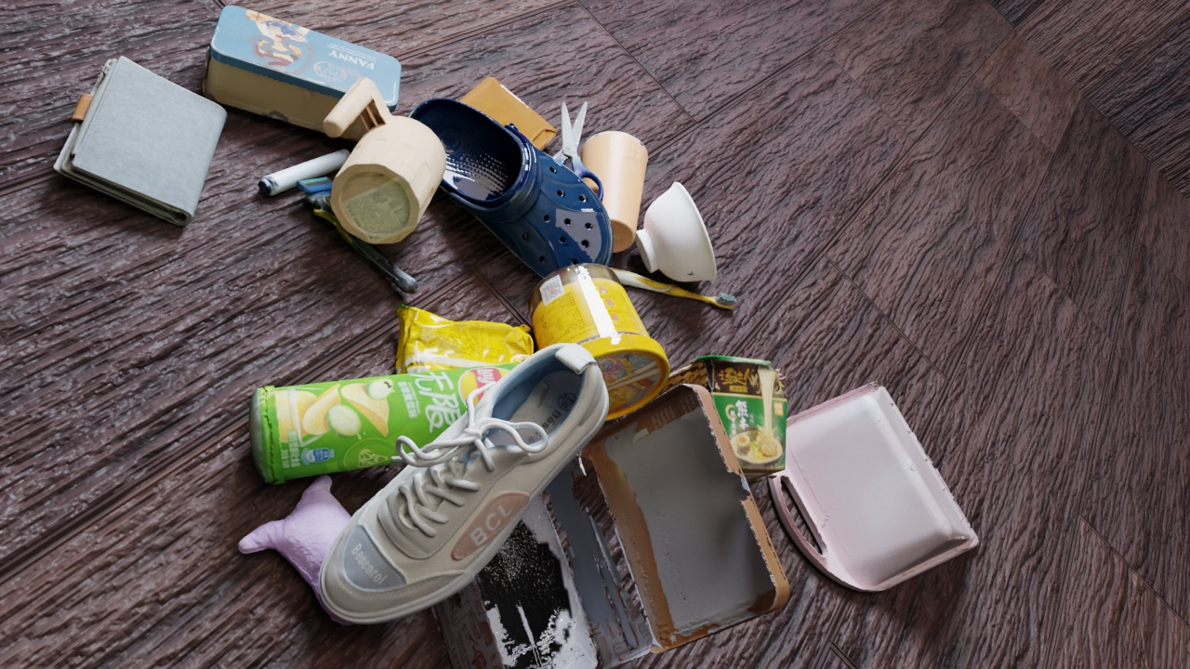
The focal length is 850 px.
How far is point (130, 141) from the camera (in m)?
0.69
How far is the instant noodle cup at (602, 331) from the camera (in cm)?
79.6
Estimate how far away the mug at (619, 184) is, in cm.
95.8
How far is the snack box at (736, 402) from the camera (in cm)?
82.8
